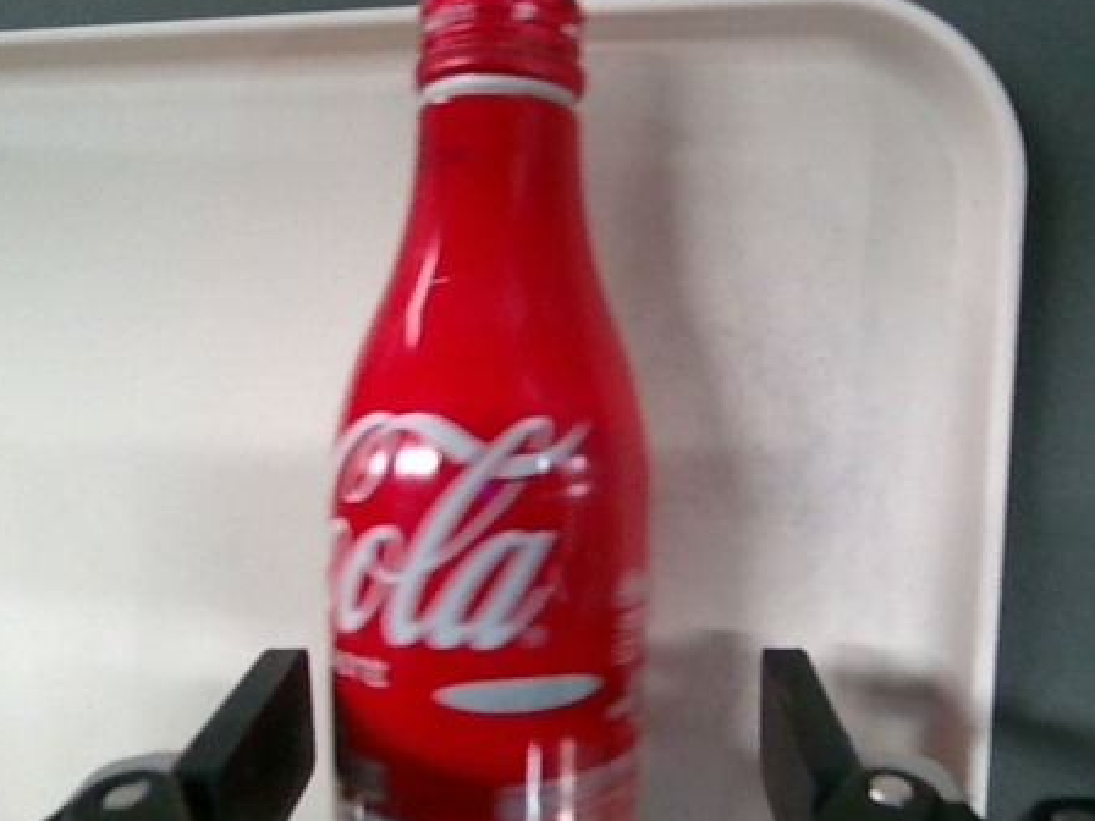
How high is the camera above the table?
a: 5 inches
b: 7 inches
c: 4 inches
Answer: b
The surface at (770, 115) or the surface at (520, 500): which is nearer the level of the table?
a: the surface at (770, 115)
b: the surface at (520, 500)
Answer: a
